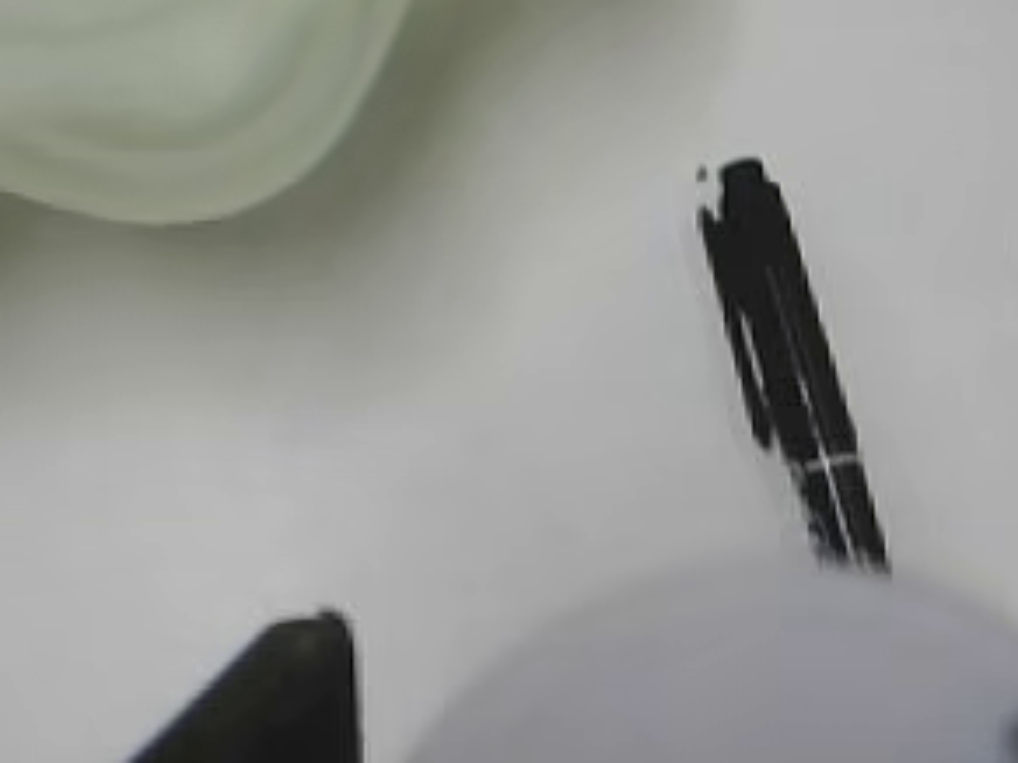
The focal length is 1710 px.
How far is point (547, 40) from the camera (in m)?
0.28
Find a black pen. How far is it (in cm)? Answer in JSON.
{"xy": [795, 404], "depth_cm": 25.1}
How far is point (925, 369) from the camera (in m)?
0.26
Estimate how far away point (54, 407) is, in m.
0.25
